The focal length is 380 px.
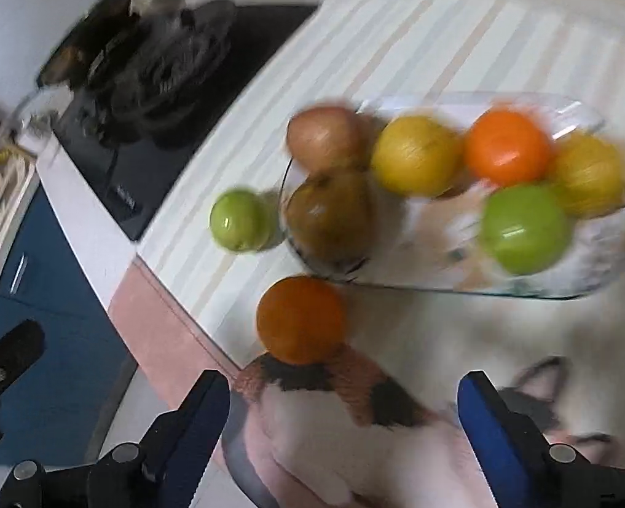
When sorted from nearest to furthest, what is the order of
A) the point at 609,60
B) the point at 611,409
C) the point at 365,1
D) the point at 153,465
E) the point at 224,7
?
the point at 153,465 < the point at 611,409 < the point at 609,60 < the point at 365,1 < the point at 224,7

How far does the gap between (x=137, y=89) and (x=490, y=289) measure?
57.8 centimetres

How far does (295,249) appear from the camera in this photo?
288 millimetres

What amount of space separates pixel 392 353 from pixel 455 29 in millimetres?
328

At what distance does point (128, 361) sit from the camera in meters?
1.40

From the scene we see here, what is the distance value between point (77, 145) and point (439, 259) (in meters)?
0.74

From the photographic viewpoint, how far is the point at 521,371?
21.3 centimetres

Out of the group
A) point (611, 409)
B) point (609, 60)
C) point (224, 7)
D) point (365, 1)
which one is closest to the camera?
point (611, 409)

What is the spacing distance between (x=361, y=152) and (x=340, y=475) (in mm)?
234

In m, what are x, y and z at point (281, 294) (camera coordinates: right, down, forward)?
(-0.021, 0.027, 0.254)

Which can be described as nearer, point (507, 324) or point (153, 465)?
point (153, 465)

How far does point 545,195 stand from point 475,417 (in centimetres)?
15.6

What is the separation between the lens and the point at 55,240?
37.77 inches

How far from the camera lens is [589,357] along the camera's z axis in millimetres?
193

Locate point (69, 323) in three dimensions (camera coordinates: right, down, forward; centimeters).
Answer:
(-85.1, 22.3, 111.0)

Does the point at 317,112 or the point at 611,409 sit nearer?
the point at 611,409

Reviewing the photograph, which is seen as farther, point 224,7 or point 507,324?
point 224,7

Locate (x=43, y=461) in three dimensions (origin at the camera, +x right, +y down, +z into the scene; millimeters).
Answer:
(-1223, 879, 1178)

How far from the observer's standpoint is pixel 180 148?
449 millimetres

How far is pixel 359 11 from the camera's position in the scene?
1.307ft

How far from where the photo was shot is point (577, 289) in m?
0.19

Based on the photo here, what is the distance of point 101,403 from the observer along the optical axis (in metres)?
1.36

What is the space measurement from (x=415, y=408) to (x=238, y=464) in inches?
6.24
